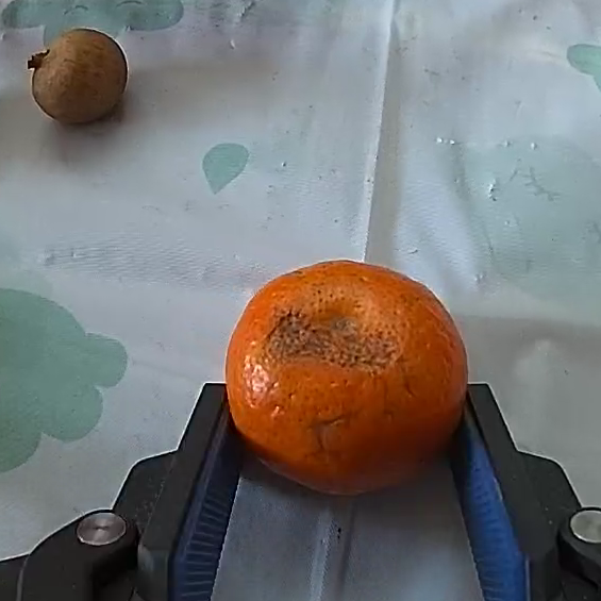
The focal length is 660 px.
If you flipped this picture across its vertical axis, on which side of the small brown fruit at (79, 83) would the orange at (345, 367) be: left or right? left
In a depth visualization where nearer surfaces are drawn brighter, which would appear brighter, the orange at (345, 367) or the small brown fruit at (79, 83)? the orange
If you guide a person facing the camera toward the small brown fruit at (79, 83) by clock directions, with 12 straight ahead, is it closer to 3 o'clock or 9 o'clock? 3 o'clock
